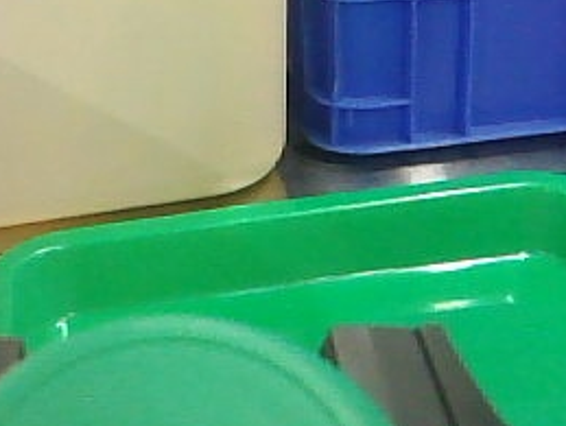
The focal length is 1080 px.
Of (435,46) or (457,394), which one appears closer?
(457,394)

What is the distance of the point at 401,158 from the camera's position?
22.07 inches

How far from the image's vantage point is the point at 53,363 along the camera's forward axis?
0.09 meters

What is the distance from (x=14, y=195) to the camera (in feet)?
1.62

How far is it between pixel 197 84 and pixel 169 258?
92 millimetres

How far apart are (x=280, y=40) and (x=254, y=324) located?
0.493 feet

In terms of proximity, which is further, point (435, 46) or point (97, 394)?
point (435, 46)

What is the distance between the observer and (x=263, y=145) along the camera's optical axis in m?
0.53

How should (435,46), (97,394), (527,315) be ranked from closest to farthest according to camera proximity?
(97,394) → (527,315) → (435,46)

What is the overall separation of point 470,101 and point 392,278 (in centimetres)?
13.6

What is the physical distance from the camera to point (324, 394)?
0.282 feet

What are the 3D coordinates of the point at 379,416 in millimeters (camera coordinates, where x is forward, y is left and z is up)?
(85, -7, -15)

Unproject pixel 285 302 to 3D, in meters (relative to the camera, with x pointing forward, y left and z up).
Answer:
(0.446, 0.000, -0.036)

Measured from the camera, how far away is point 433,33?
53.4 centimetres

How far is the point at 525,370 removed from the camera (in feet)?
1.31

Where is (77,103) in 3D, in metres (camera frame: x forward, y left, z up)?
(0.478, 0.093, 0.049)

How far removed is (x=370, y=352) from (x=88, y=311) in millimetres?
342

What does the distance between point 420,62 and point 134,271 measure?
19.1 cm

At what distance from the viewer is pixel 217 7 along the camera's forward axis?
1.558ft

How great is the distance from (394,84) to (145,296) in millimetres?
180

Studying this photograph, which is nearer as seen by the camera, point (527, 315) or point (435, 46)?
point (527, 315)

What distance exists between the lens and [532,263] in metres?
0.46

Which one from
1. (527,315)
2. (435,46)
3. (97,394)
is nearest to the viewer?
(97,394)
